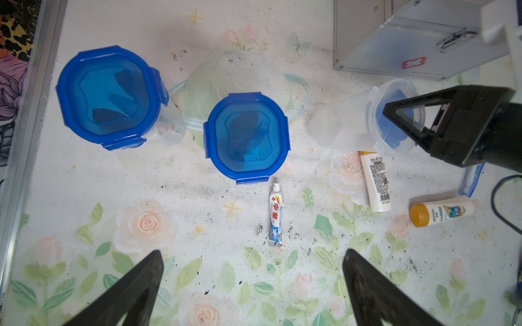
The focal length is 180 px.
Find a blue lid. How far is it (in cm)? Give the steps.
Location: (245, 128)
Edges: (204, 140), (288, 135)
Span in the image = √((288 − 204)² + (140 − 135)²) = 84 px
Actual span ≈ 8.4 cm
Depth = focal length × actual span / span in the image = 180 × 8.4 / 84 = 18.0 cm
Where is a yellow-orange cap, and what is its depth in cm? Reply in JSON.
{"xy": [419, 214], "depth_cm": 35.0}
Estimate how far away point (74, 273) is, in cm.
28.3
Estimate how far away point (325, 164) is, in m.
0.349
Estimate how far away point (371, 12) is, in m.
0.263
